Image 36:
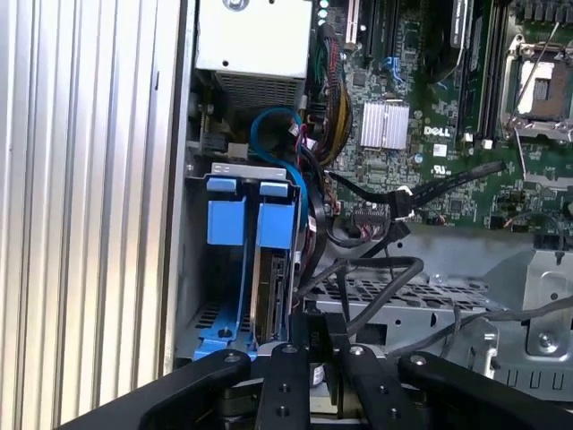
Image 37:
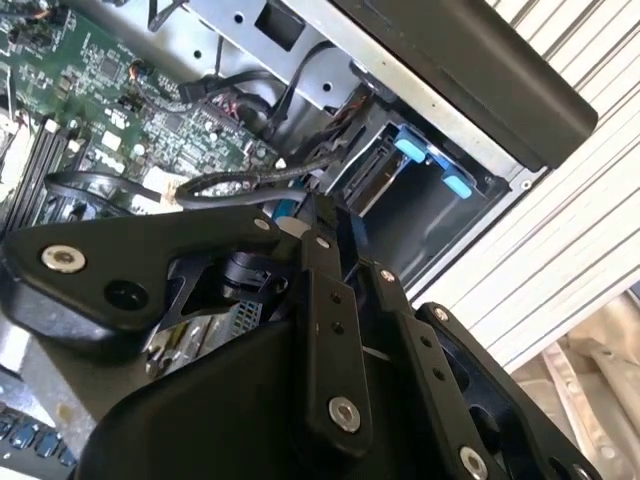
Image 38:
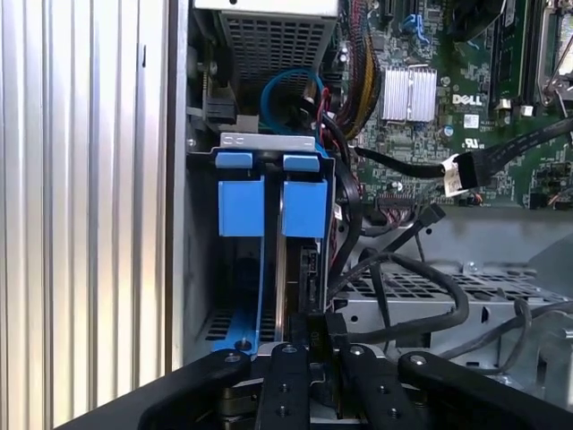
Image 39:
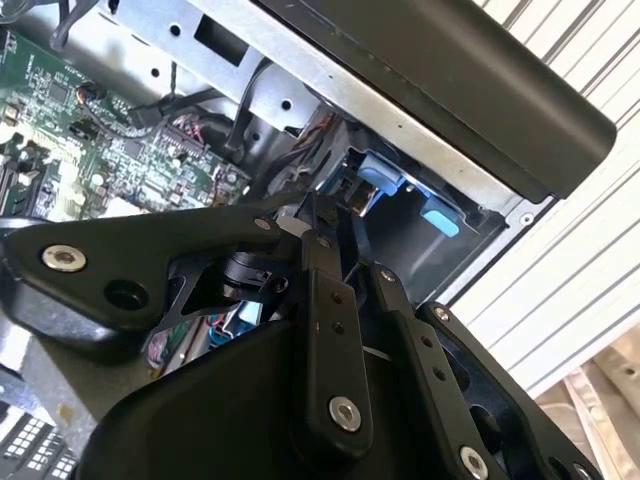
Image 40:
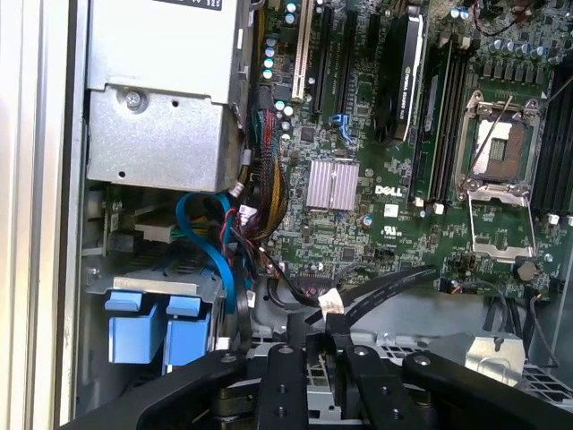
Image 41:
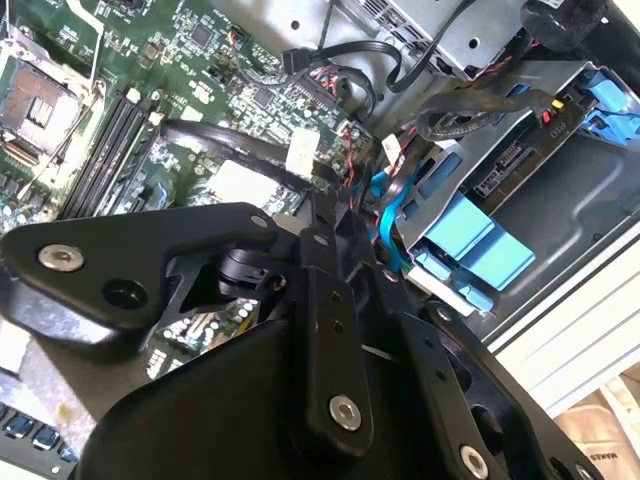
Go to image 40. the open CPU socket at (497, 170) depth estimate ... 0.33 m
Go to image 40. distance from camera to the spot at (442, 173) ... 0.32 m
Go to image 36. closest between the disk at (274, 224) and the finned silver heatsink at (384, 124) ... the disk
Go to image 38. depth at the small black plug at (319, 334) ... 0.15 m
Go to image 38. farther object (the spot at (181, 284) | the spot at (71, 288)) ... the spot at (71, 288)
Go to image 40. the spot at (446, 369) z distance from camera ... 0.10 m
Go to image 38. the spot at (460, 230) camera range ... 0.32 m
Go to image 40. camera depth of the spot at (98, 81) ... 0.16 m
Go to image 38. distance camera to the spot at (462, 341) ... 0.23 m
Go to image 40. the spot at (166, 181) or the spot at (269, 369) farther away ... the spot at (166, 181)
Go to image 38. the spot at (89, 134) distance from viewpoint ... 0.31 m
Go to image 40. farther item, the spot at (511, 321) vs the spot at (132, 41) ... the spot at (511, 321)
